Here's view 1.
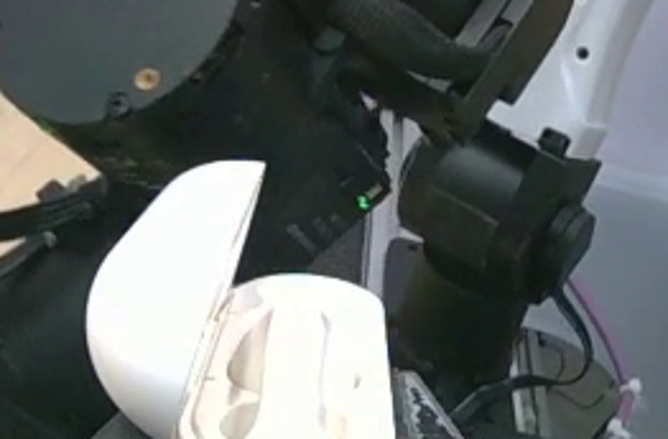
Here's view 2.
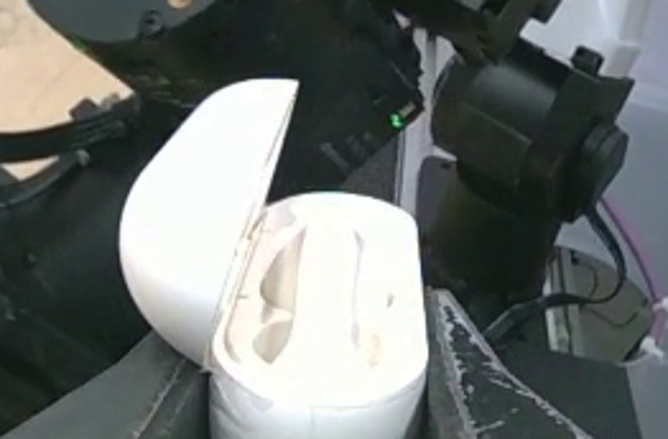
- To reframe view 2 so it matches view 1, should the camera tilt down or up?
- Up.
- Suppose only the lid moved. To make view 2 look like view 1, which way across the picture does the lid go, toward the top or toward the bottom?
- Toward the bottom.
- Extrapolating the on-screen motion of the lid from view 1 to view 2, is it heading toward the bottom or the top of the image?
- The top.
